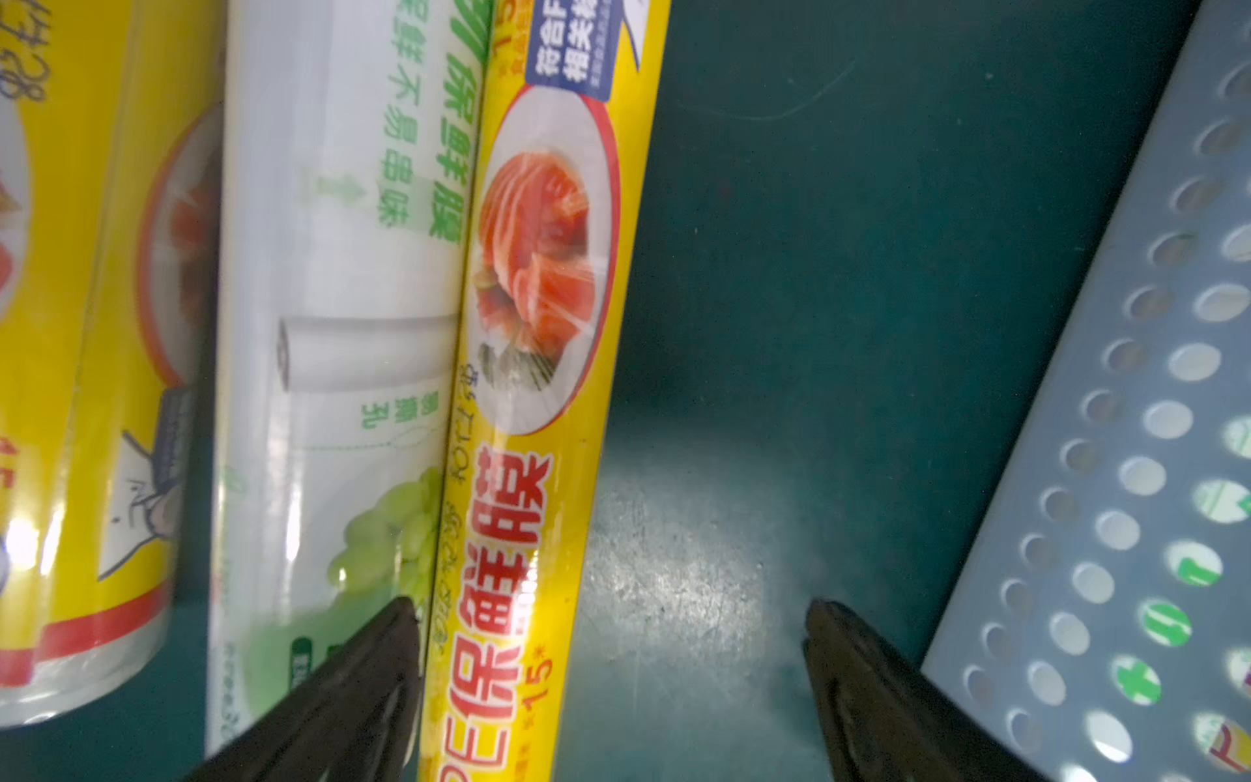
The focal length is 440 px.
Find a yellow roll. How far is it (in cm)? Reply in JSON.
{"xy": [541, 407], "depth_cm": 9.6}
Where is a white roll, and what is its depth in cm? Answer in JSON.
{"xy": [338, 270], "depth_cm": 8.2}
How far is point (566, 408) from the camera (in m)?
0.097
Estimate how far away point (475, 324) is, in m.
0.097
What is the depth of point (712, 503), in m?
0.143
